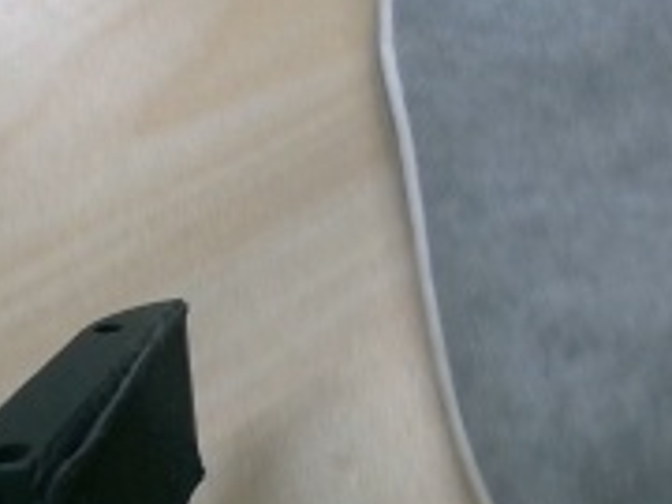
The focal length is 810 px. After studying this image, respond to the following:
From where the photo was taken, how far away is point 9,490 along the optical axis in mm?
65

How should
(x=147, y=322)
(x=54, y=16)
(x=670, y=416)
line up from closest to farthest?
(x=147, y=322) < (x=670, y=416) < (x=54, y=16)

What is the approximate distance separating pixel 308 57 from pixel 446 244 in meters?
0.047

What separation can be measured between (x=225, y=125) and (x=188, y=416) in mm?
67

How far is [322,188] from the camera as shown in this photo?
0.139m

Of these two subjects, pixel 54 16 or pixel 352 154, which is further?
pixel 54 16

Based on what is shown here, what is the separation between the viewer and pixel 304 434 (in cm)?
11.8

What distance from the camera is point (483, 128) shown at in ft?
0.459

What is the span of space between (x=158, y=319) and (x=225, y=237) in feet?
0.154

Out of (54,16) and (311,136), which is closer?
(311,136)

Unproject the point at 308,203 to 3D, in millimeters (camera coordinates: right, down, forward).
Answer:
(-4, -8, 137)

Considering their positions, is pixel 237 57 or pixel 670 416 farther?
pixel 237 57

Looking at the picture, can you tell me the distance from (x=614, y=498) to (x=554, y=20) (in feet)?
0.287

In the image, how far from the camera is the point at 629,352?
116mm

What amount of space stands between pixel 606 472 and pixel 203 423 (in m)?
0.059

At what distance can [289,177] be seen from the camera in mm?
140

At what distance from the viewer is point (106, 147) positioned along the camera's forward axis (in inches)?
5.83

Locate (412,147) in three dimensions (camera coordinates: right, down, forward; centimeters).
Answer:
(1.3, -1.8, 13.9)

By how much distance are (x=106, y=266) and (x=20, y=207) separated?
21 millimetres

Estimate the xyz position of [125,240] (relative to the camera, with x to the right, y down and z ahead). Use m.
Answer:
(-0.034, -0.002, 0.138)

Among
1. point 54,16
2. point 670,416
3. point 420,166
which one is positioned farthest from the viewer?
point 54,16

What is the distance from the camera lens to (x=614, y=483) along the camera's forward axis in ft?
0.356

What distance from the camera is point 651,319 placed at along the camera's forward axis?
11.8 cm
